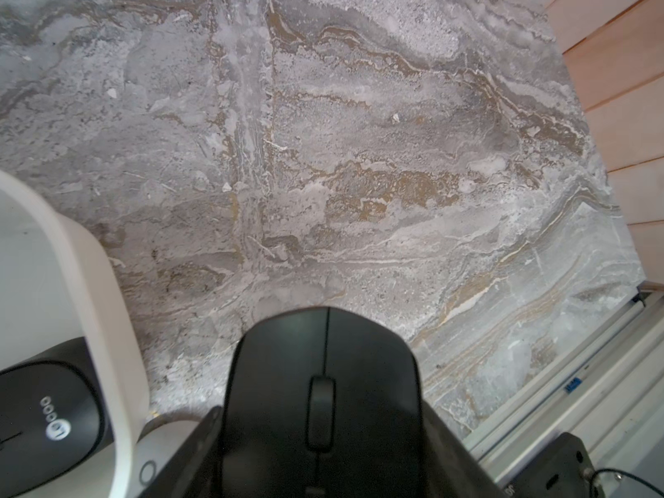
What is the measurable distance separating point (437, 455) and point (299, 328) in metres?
0.04

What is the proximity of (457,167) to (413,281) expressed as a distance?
10.1 cm

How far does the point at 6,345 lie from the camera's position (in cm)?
14.4

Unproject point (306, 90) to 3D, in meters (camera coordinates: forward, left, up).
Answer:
(0.207, 0.019, 0.109)

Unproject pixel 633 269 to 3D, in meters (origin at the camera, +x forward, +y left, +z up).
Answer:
(0.311, -0.316, -0.020)

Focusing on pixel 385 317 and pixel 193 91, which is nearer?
pixel 193 91

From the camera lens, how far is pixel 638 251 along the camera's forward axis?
35.5 cm

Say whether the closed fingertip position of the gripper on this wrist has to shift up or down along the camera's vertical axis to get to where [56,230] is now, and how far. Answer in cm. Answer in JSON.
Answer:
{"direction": "up", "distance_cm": 5.9}

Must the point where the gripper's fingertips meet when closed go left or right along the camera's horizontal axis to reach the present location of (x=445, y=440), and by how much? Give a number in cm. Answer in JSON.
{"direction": "right", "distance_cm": 3.1}

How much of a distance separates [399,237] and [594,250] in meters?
0.22

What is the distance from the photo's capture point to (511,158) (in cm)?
26.6

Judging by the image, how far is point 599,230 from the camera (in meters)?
0.30

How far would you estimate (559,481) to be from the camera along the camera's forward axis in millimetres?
252

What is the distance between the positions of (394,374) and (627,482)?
0.38m

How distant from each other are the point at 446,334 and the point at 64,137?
0.29m

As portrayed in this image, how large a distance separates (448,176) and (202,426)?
241mm

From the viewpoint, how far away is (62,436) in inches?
5.12

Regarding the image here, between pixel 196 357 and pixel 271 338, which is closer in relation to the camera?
pixel 271 338

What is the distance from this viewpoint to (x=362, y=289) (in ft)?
0.70

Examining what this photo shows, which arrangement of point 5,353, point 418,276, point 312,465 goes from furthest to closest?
point 418,276 → point 5,353 → point 312,465

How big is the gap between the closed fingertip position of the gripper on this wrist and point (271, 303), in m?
0.11

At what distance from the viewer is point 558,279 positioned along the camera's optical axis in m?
0.28

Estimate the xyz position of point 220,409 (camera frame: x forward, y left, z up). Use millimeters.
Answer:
(77, 32, -43)

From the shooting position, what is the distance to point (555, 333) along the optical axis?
274mm

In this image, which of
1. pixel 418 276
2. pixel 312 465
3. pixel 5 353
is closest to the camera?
pixel 312 465

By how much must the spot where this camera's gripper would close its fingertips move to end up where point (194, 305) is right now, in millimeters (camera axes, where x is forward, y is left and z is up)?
(83, 85, 18)

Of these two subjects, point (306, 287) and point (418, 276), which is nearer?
point (306, 287)
